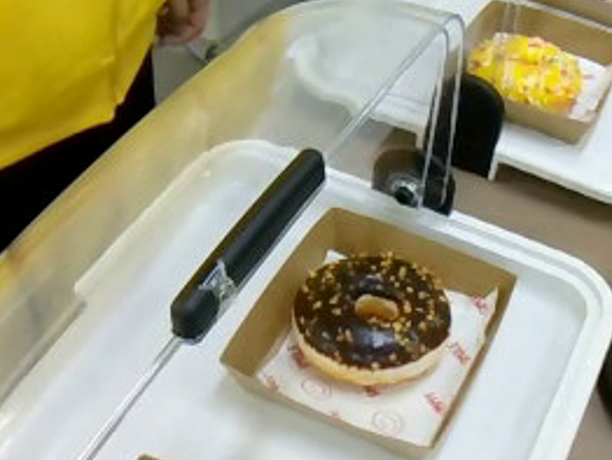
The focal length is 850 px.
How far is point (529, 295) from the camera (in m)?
0.55
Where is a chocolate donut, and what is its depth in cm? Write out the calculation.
Position in the image: (370, 309)
Edges: (295, 318), (449, 318)
Span in the image = 449 − 295 = 154 px
Real span ≈ 9.1 cm
Distance from the camera = focal length × real span / span in the image = 850 × 9.1 / 154 = 50.2 cm
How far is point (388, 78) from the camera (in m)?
0.38
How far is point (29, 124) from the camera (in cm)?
59.4
